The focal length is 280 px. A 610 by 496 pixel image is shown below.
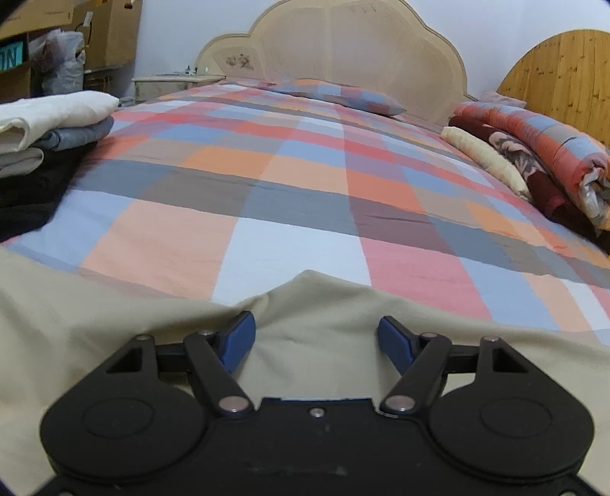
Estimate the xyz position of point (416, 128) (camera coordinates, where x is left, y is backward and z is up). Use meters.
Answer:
(-0.456, -1.111, 0.521)

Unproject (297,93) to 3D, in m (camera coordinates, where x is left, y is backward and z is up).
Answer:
(0.071, -1.167, 0.706)

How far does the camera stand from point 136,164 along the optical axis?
30.1 cm

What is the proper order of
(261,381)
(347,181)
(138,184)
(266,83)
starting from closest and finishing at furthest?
(261,381)
(138,184)
(347,181)
(266,83)

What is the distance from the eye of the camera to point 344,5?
1139mm

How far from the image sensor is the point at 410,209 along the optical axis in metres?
0.348

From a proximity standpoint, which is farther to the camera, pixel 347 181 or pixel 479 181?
pixel 479 181

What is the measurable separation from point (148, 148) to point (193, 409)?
415 millimetres

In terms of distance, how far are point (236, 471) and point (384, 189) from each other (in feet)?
1.275

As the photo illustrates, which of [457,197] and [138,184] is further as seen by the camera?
[457,197]

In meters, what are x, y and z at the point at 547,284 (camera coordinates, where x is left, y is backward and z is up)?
(-0.302, -0.267, -0.048)

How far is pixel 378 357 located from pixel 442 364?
0.241 ft

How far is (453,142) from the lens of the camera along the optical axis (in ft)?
3.294

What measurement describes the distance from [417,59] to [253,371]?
1785 millimetres

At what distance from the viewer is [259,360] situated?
0.436 feet

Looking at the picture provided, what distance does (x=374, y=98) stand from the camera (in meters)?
1.176

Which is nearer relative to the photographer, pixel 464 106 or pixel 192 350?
pixel 192 350

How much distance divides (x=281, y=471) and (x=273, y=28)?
5.780ft

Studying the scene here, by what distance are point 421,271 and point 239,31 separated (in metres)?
1.688

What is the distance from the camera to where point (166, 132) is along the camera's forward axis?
432 mm

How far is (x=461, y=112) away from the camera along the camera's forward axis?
1.097 metres

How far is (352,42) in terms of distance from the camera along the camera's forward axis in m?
1.285

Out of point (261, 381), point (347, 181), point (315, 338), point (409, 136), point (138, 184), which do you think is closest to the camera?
point (261, 381)
